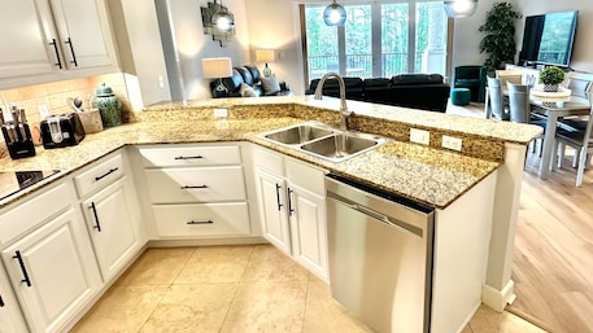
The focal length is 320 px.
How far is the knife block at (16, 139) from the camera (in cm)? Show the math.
Endpoints: (14, 124), (23, 158)
Actual size ≈ 20.3 cm
Apparent size = √((23 − 14)² + (158 − 124)²) = 35 px
Distance from the camera = focal length × actual size ÷ apparent size = 320 × 20.3 ÷ 35 = 185.6 cm
